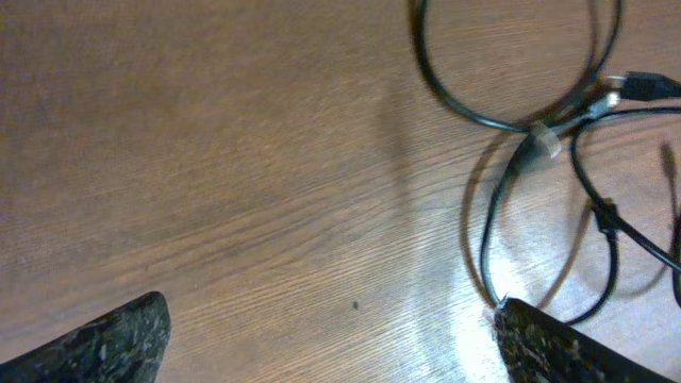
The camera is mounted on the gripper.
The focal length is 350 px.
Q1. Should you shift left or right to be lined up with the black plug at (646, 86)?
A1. right

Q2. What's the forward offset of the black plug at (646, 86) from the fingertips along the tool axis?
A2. 22 cm

